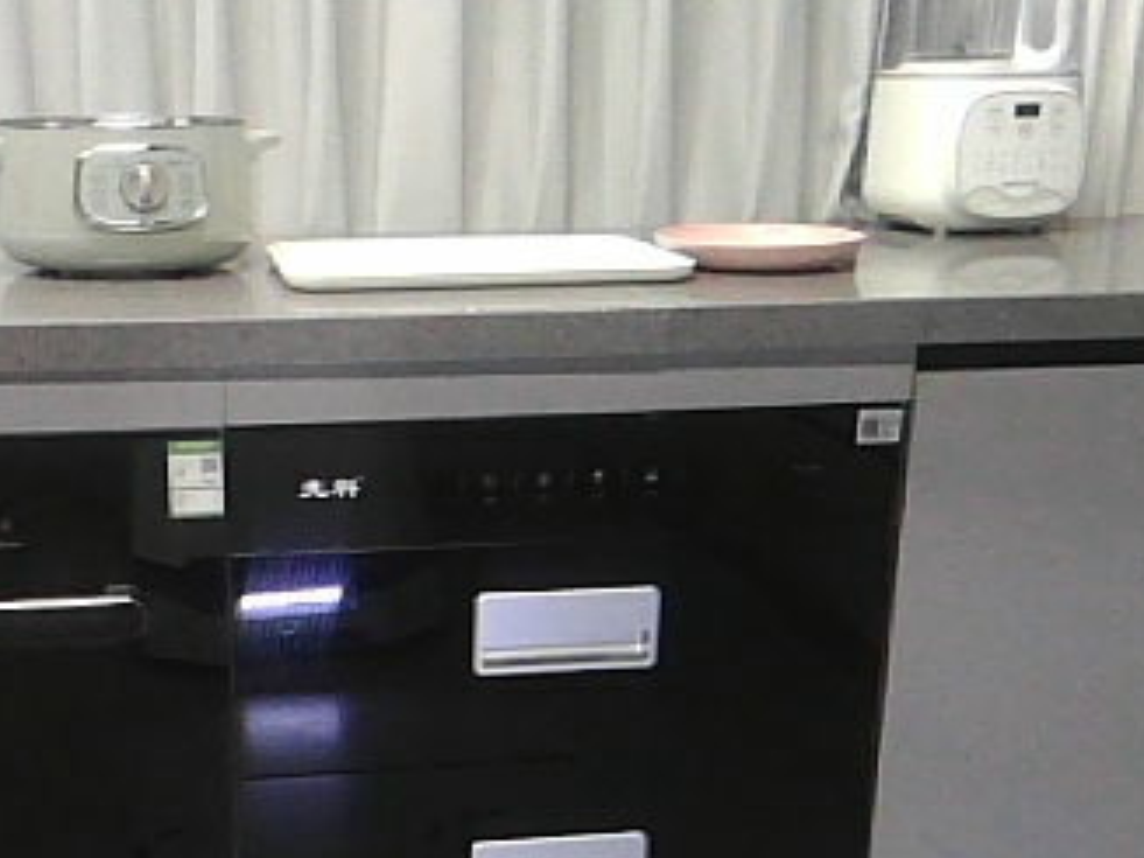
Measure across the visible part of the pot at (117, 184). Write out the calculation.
Actual size ≈ 13.6 cm
Endpoints: (117, 117), (117, 274)
Apparent size = 274 − 117 = 157 px
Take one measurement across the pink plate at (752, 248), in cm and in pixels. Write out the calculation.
Actual size ≈ 17.9 cm
Endpoints: (662, 248), (858, 248)
Apparent size = 858 − 662 = 196 px
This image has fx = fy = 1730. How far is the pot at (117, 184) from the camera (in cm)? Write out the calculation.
Depth = focal length × actual size ÷ apparent size = 1730 × 13.6 ÷ 157 = 149.9 cm
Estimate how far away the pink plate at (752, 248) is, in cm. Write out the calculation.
Depth = focal length × actual size ÷ apparent size = 1730 × 17.9 ÷ 196 = 158.0 cm
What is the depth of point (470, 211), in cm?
202.8
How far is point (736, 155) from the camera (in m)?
2.04
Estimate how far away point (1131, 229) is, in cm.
192.3
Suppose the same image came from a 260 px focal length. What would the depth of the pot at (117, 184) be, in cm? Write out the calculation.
Depth = focal length × actual size ÷ apparent size = 260 × 13.6 ÷ 157 = 22.5 cm
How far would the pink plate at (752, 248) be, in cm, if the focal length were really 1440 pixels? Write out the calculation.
Depth = focal length × actual size ÷ apparent size = 1440 × 17.9 ÷ 196 = 131.5 cm
